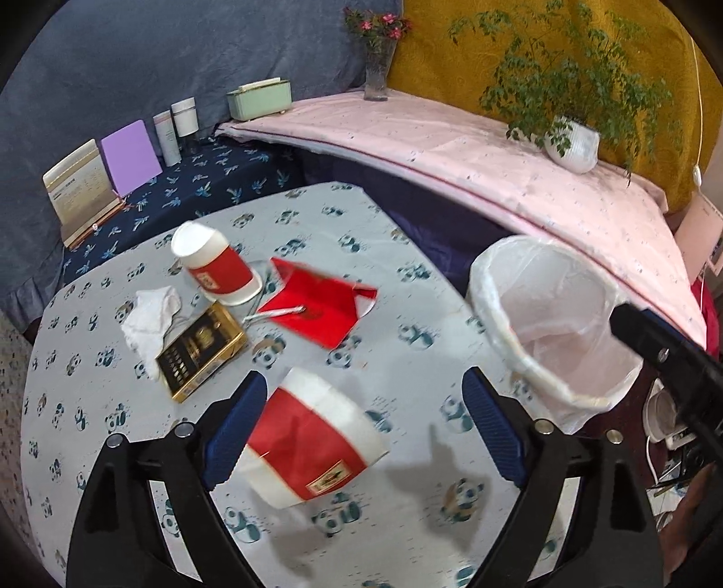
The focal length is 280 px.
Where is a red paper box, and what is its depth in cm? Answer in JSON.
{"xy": [335, 303], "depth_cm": 25.8}
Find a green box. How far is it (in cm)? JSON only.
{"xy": [269, 98], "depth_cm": 67.8}
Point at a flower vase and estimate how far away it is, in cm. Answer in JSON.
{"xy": [373, 88], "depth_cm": 87.9}
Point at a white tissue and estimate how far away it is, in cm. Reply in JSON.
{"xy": [149, 319], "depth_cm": 23.5}
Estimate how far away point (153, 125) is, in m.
0.574
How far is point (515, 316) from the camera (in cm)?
43.0
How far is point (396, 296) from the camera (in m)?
0.284
